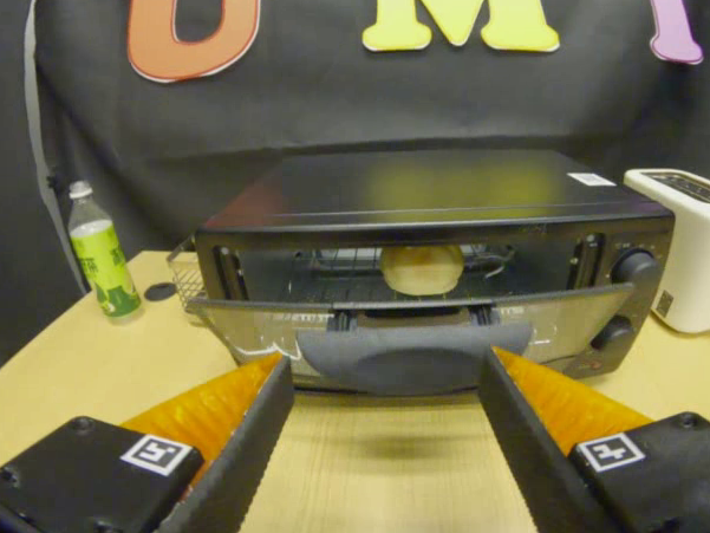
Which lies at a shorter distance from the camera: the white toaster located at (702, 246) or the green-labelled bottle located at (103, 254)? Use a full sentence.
Comparing the white toaster located at (702, 246) and the green-labelled bottle located at (103, 254), the smaller distance from the camera belongs to the white toaster.

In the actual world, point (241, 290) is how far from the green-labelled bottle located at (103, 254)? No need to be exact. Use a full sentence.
Measured in 3D, the distance from point (241, 290) to the green-labelled bottle located at (103, 254) is 26cm.

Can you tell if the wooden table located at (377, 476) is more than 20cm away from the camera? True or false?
True

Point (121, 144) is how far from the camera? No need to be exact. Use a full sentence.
From the lens, point (121, 144) is about 59cm away.

